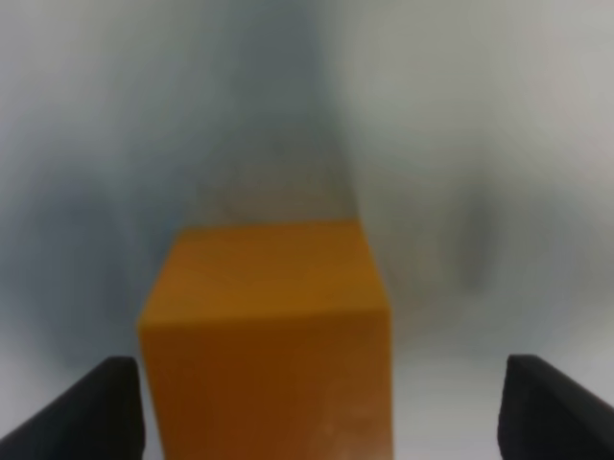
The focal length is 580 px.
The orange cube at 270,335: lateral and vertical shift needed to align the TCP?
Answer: Left 0.011 meters, then up 0.020 meters
